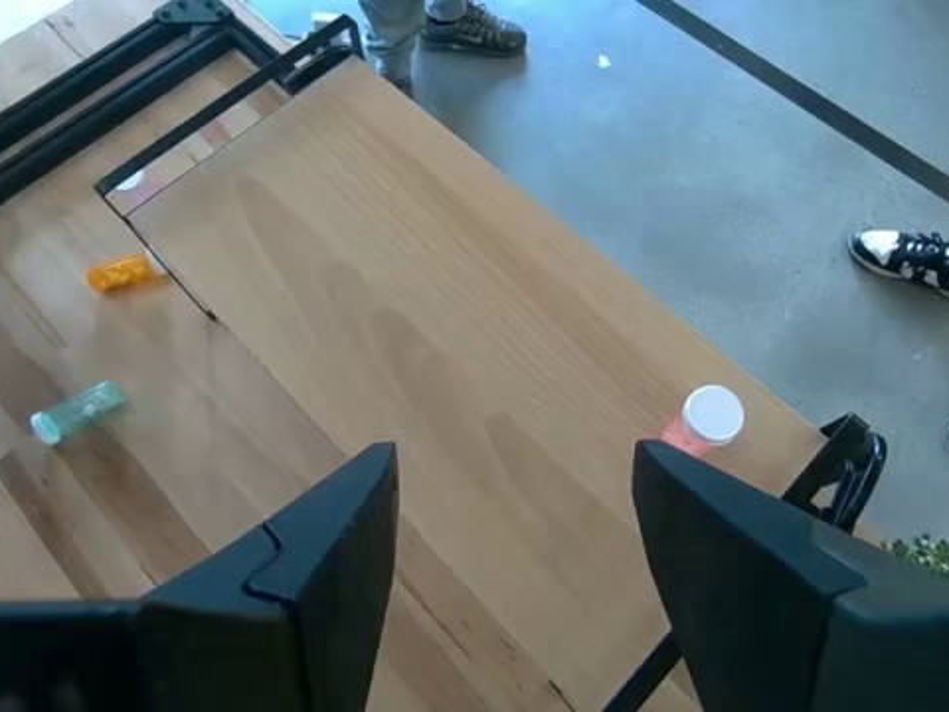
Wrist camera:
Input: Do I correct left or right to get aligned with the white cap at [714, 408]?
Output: right
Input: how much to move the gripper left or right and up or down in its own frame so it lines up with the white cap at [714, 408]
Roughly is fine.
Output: right 10 cm, down 7 cm
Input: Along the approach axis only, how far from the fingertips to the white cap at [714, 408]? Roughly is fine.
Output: 17 cm
